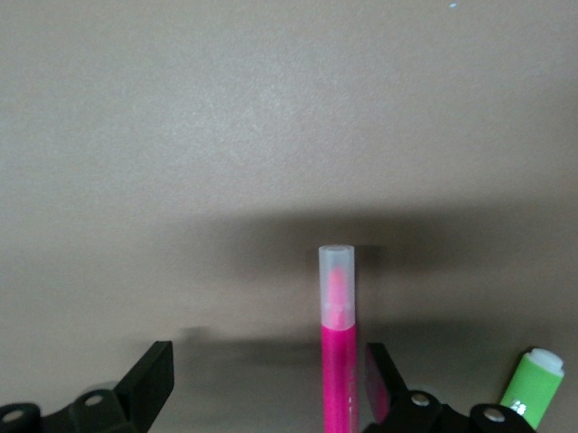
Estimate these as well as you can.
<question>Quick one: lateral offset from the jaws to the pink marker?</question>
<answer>right: 31 millimetres</answer>
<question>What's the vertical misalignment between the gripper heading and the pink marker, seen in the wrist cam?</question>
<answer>up: 8 millimetres</answer>
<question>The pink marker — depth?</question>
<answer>~152 millimetres</answer>
